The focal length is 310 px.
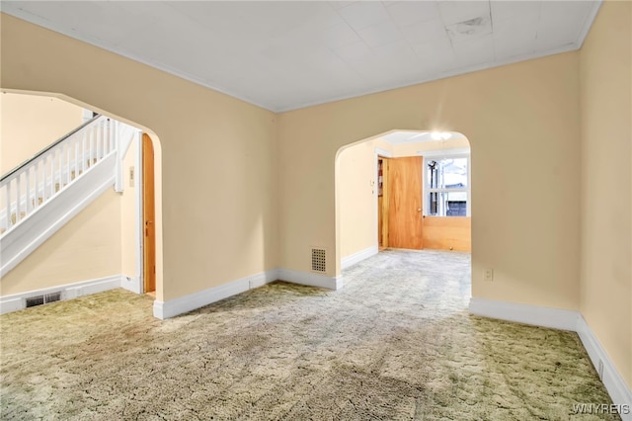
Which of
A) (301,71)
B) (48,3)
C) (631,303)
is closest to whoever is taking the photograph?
(631,303)

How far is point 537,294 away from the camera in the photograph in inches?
114

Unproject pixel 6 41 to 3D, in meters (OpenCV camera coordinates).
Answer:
(-2.16, -1.18, 2.13)

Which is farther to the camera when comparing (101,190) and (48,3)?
(101,190)

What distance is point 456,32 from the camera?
246cm

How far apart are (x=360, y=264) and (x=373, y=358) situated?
11.2 ft

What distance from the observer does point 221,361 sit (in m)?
2.31

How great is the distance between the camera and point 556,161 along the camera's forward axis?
279cm

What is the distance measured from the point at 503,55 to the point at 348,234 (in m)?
3.56

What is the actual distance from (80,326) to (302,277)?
256 cm

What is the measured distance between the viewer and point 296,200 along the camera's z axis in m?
4.49

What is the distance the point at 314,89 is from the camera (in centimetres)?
373

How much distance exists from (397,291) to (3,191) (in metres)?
5.34

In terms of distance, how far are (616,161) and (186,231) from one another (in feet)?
11.8

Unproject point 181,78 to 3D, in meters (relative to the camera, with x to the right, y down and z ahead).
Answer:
(-1.44, -1.40, 3.25)

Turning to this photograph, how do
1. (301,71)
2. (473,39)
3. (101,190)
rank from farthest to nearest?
(101,190) → (301,71) → (473,39)

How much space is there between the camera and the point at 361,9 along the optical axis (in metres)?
2.14

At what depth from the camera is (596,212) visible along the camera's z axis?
7.30 feet

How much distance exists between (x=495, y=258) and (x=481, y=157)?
1034mm

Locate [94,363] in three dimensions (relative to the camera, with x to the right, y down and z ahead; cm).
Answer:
(-167, 115, 230)

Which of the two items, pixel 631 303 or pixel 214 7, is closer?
pixel 631 303

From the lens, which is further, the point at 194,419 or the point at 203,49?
the point at 203,49

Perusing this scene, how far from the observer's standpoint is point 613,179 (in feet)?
6.16
